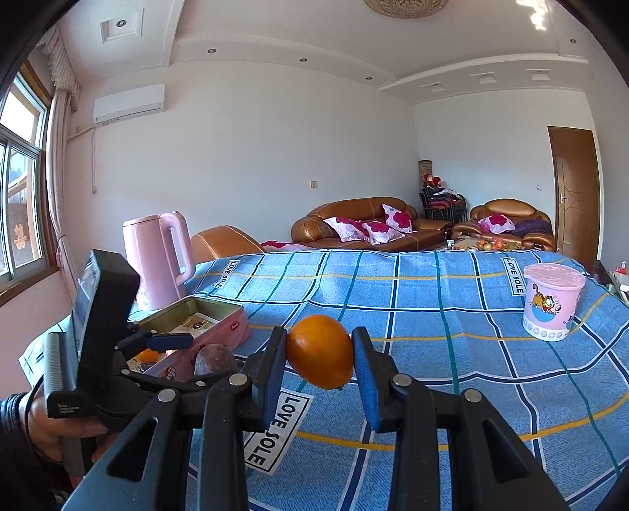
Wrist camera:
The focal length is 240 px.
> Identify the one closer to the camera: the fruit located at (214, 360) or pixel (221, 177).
fruit located at (214, 360)
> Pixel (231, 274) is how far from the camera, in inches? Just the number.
22
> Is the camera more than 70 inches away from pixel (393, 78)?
yes
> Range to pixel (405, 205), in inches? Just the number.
133
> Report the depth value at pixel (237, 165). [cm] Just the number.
230
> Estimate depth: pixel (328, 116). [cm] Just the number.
279
